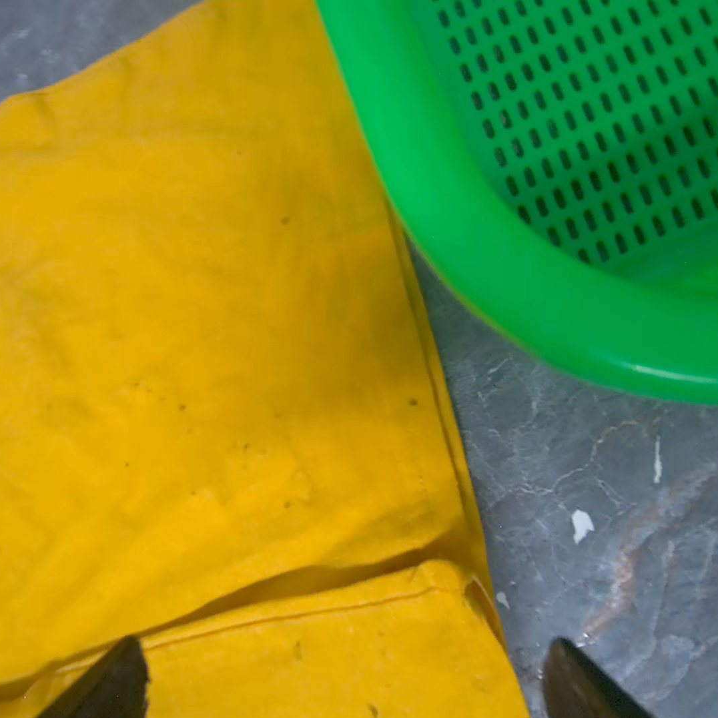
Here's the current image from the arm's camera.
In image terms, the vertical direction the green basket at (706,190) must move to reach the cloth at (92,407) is down.
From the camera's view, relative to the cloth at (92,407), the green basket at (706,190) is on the right.
